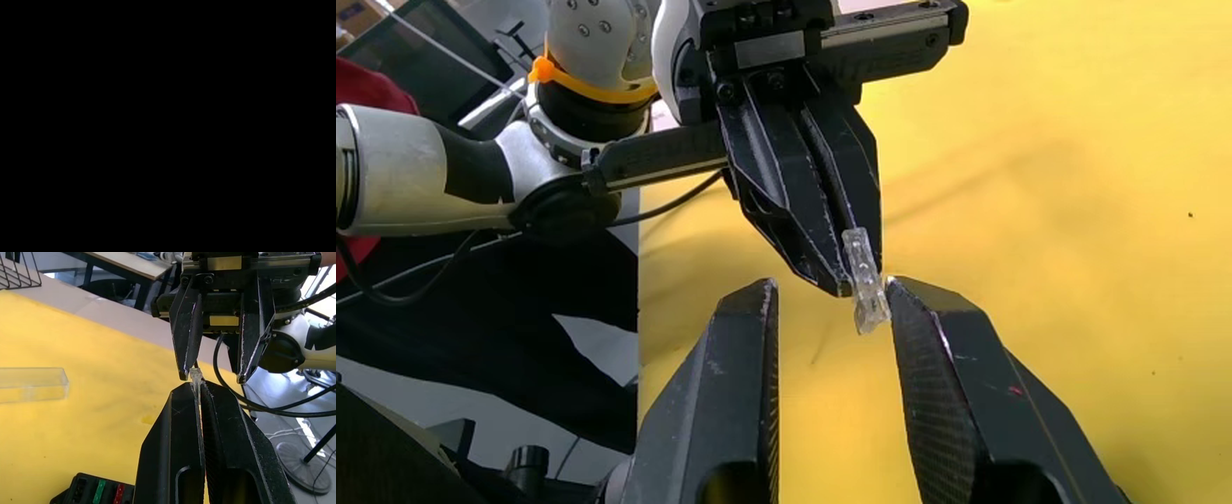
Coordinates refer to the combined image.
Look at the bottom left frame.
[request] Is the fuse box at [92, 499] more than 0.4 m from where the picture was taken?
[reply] No.
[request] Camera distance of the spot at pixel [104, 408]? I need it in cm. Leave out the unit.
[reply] 31.2
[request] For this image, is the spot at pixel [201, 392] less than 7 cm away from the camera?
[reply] No.
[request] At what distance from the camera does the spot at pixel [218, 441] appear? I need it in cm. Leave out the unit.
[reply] 6.4
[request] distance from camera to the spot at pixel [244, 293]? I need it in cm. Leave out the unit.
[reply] 13.9
